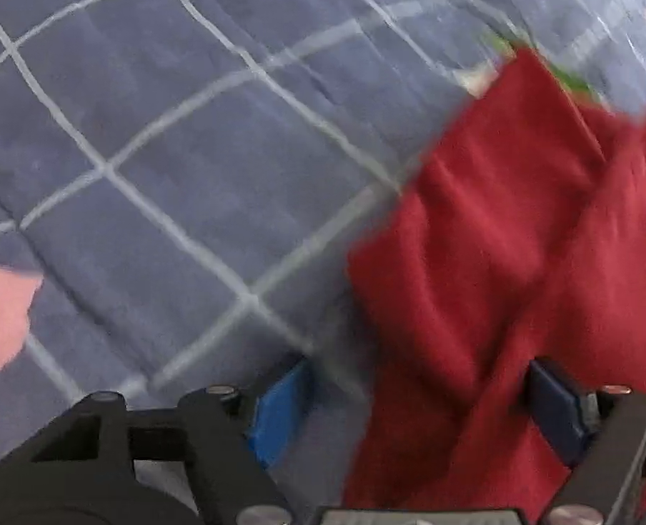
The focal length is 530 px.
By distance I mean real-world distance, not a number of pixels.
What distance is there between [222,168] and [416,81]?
9.5 centimetres

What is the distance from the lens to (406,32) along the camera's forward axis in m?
0.225

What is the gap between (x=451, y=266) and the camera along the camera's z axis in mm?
162

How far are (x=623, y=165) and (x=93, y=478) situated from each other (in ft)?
0.715

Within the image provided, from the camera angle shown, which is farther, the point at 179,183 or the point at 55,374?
the point at 179,183

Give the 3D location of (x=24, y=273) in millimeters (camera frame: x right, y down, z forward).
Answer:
(-95, 5, 148)

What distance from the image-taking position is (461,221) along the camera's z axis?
16.9cm

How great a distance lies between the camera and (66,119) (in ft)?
0.555

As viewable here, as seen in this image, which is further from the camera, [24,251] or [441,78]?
[441,78]

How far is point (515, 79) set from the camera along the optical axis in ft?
0.660

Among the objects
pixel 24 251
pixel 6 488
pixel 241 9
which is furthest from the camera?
pixel 241 9

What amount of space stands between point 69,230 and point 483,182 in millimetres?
144

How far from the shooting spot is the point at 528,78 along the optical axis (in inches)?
7.96

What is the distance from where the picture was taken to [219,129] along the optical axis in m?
0.183

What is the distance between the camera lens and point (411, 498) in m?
0.140

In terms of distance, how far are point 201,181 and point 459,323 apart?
0.097 meters

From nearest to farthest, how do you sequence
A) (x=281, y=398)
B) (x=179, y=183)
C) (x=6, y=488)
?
(x=6, y=488) < (x=281, y=398) < (x=179, y=183)

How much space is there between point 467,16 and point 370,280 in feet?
0.553

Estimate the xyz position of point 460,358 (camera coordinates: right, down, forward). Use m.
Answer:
(0.040, 0.029, 0.151)

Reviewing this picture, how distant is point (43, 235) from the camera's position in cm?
15.5

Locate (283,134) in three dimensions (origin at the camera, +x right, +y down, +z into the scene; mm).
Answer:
(-15, -46, 190)

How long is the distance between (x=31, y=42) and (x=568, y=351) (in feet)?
0.751

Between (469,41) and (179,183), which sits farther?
(469,41)
